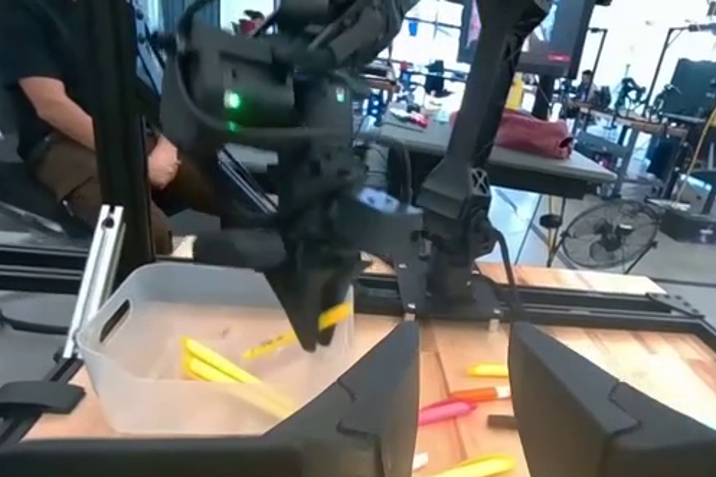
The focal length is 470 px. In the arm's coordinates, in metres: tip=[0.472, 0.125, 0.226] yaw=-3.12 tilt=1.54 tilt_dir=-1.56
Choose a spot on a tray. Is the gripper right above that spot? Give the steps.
Tray: pixel (118, 324)
Where the gripper would land: below the image
Error right in the image ≈ -0.244 m
Error up in the image ≈ 0.248 m
Image right, in the arm's axes = (cos(yaw), sin(yaw)) = (cos(-3.12), sin(-3.12)) = (-1.000, -0.022)
Image up, in the arm's axes = (-sin(yaw), cos(yaw)) = (0.022, -1.000)
Move = error right * image right + error up * image up = -0.244 * (-1.000, -0.022) + 0.248 * (0.022, -1.000) = (0.249, -0.243) m
Target = tip + move = (0.472, 0.125) + (0.249, -0.243) = (0.721, -0.118) m
Length of the move = sqrt(0.249^2 + (-0.243)^2) = 0.348 m
Lined up (within 0.02 m)? 0.348 >= 0.02, so no
